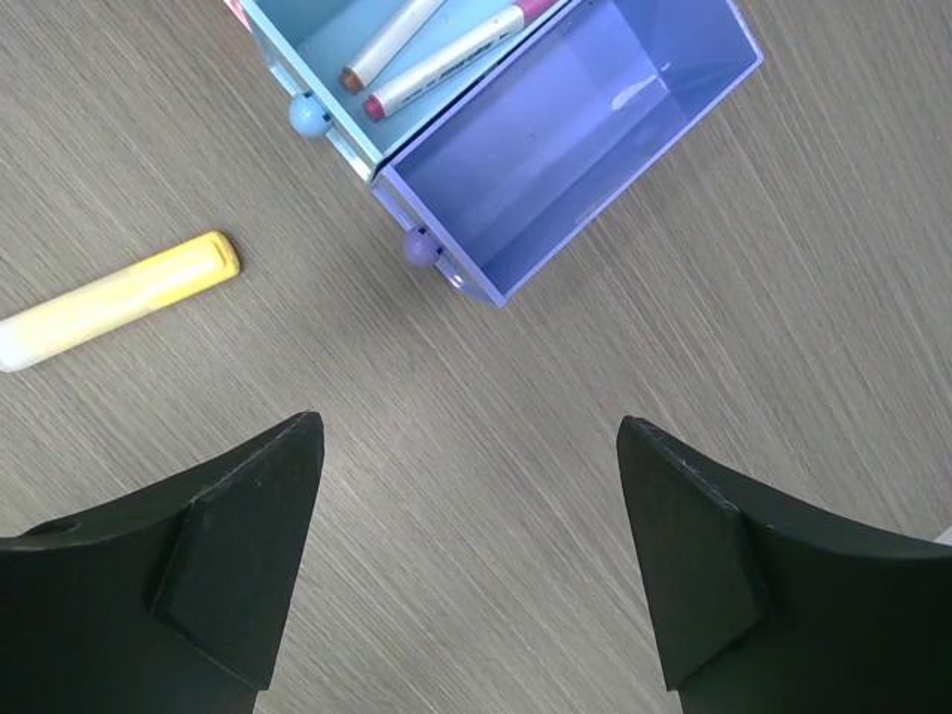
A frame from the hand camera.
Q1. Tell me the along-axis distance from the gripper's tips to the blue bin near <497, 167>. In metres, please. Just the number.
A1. 0.19

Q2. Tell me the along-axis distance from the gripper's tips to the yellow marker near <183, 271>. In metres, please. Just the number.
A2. 0.12

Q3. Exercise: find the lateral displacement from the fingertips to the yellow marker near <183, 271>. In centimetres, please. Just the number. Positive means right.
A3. -14

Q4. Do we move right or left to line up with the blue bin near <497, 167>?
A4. right

